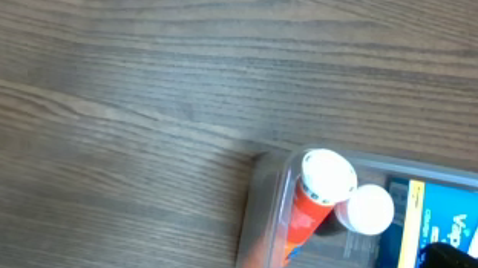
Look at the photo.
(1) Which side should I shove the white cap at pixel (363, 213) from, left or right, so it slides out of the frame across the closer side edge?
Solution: left
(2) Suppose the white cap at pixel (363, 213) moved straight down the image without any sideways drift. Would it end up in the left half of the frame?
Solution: no
